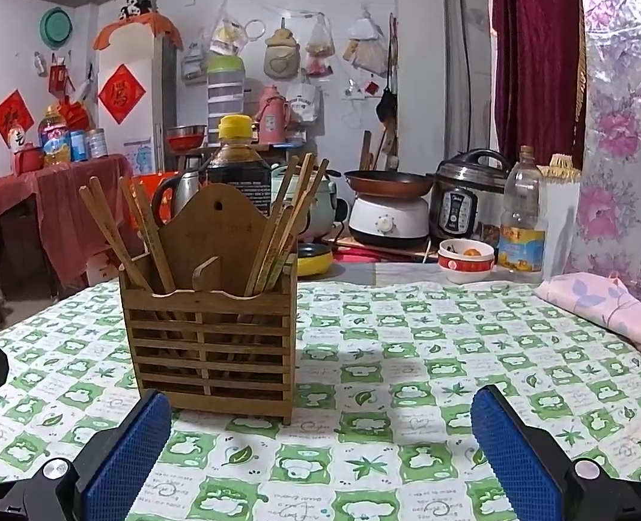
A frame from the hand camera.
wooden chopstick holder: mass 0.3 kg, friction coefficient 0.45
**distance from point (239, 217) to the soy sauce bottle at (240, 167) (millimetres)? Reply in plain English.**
Around 50 millimetres, point to point.

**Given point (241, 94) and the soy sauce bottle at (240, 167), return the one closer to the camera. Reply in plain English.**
The closer one is the soy sauce bottle at (240, 167).

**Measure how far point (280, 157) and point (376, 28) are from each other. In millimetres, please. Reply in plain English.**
approx 1122 millimetres

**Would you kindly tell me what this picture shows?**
A gripper reaches over a table with a green and white patterned cloth, where a slatted wooden holder full of chopsticks stands in front of bottles, cookware and a cooker.

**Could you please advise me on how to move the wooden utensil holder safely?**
Grip it firmly by its slatted sides and keep it upright so the chopsticks don't fall out.

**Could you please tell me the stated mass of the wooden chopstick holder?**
The stated mass of the wooden chopstick holder is 0.3 kg.

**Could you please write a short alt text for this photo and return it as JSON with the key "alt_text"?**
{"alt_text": "A wooden holder of chopsticks on a green and white patterned tablecloth, with a cluttered kitchen behind it"}

